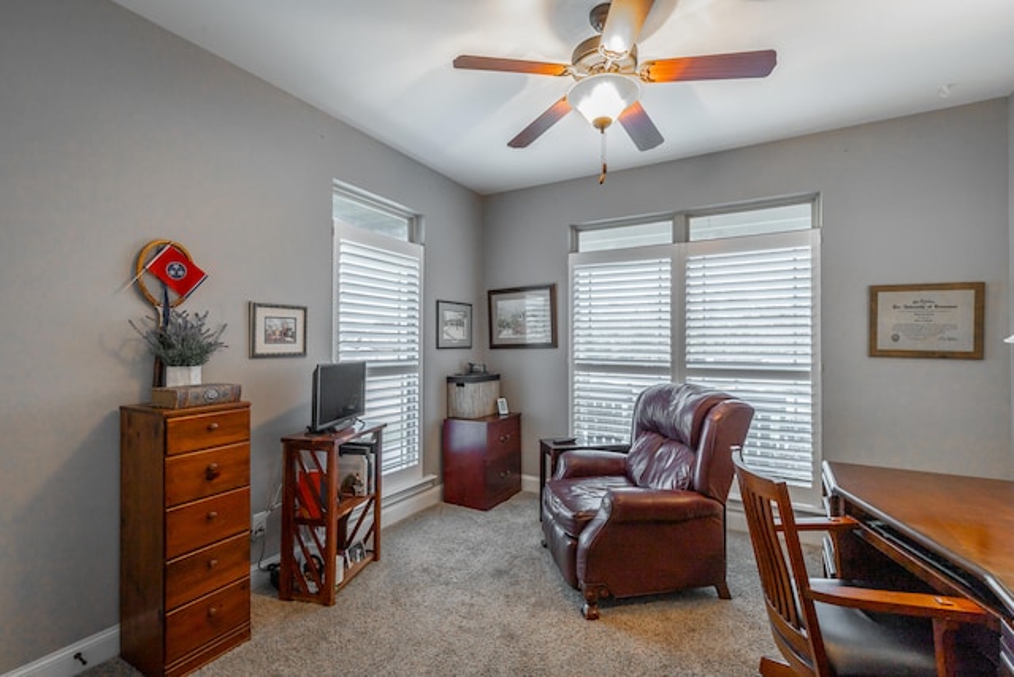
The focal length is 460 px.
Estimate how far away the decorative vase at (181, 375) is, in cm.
210.4
